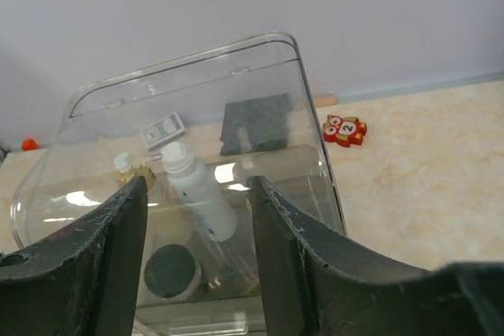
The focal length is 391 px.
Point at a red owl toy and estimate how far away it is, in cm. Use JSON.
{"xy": [344, 130], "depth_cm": 66.0}
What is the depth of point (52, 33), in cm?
74.7
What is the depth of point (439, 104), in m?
0.650
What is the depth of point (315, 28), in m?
0.662
